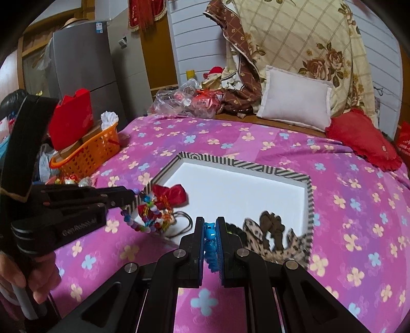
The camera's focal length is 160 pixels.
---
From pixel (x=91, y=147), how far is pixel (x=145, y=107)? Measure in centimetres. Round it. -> about 118 cm
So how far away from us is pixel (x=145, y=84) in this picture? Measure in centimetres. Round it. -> about 124 cm
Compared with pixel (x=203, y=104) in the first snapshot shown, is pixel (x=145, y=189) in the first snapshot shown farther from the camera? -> nope
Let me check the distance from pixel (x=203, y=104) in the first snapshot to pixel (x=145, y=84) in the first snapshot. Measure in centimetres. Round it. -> about 89 cm
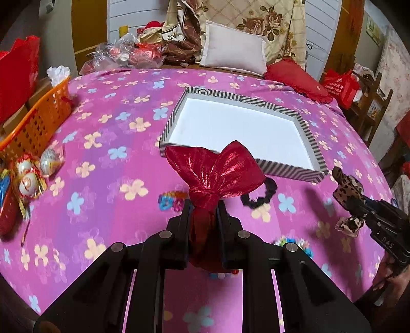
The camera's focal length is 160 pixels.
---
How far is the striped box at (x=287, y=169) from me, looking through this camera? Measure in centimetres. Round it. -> about 25 cm
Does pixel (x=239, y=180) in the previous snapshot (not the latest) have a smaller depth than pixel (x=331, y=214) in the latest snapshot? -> nope
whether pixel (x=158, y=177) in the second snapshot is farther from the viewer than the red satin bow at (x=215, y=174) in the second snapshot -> yep
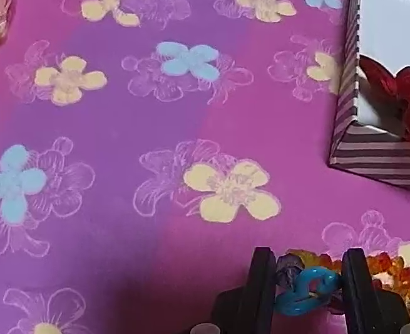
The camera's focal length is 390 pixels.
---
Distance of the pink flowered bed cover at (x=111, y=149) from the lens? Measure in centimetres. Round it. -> about 19 cm
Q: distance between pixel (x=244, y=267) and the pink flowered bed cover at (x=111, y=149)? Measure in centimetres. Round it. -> about 9 cm
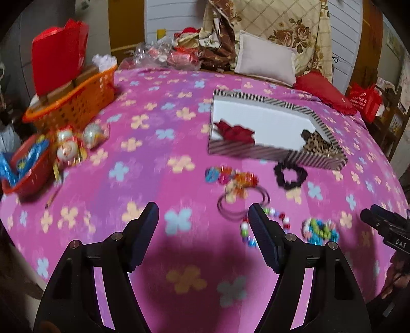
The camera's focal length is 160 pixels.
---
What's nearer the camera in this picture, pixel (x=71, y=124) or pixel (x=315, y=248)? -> pixel (x=315, y=248)
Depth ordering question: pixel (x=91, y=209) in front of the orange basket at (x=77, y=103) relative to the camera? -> yep
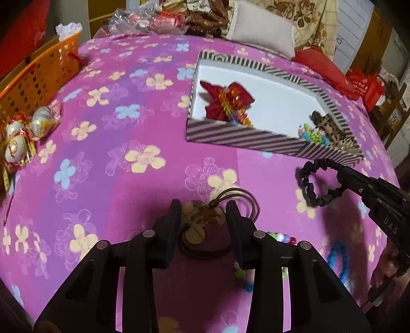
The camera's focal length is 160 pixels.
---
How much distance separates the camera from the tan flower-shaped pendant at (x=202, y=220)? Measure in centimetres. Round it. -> about 14 cm
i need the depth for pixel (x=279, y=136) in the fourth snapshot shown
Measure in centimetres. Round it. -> about 33 cm
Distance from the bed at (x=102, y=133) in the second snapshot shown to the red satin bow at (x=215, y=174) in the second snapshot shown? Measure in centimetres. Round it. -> about 28 cm
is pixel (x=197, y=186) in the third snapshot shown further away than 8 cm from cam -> yep
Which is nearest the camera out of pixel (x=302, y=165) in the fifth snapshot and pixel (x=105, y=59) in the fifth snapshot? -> pixel (x=302, y=165) in the fifth snapshot
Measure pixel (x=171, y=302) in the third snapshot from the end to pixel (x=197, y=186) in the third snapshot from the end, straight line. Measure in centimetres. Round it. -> about 6 cm
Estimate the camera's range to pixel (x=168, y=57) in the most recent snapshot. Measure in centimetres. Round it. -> about 32 cm
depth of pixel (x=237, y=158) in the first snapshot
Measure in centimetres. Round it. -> about 41 cm
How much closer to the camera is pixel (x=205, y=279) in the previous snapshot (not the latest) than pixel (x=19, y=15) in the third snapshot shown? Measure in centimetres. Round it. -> 9 cm
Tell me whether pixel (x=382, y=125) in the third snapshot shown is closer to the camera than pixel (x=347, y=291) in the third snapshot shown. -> nope
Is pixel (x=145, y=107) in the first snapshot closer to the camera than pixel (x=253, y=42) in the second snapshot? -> nope
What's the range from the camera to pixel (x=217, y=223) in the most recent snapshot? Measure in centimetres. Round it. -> about 14 cm
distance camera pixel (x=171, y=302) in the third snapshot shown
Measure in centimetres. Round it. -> about 15 cm
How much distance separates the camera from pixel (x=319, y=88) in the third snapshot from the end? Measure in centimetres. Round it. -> about 23 cm
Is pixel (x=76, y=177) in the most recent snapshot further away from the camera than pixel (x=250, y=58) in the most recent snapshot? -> nope
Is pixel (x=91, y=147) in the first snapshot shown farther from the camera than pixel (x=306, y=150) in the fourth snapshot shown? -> yep
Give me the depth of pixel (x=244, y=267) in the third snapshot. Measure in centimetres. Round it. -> about 16 cm
